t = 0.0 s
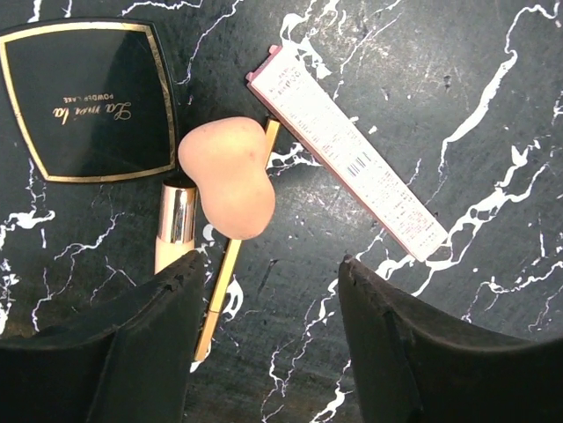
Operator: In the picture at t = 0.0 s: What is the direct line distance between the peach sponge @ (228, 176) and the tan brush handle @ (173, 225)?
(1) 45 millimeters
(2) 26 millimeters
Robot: (1)
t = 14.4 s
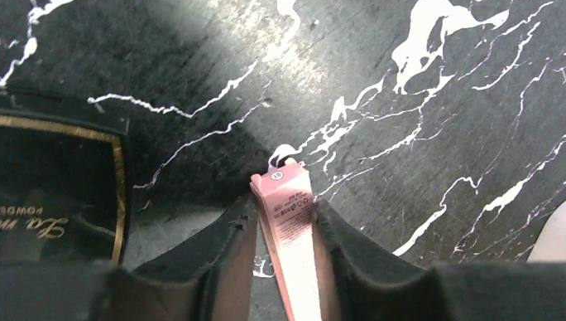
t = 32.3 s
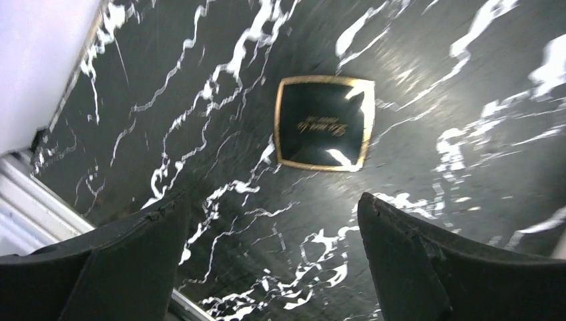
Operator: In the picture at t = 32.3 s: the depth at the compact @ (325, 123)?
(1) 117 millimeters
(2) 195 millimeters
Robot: (2)
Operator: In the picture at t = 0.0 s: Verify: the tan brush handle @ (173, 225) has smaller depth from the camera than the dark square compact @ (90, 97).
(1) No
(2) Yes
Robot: (1)
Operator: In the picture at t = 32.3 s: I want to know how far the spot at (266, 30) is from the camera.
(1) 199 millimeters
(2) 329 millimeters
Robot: (1)
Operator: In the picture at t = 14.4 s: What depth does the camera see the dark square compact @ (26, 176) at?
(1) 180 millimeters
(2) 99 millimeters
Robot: (2)
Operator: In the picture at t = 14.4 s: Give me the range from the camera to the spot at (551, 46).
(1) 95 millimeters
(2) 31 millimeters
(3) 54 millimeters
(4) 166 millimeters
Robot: (4)
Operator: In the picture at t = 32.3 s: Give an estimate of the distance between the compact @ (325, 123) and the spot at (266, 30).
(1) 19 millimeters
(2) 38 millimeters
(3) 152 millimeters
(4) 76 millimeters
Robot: (4)
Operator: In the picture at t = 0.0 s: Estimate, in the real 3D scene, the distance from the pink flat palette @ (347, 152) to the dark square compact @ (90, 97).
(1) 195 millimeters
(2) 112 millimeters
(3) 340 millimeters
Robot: (2)
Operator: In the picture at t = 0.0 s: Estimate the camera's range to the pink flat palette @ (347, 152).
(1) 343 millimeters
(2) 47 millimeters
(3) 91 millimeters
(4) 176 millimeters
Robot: (4)
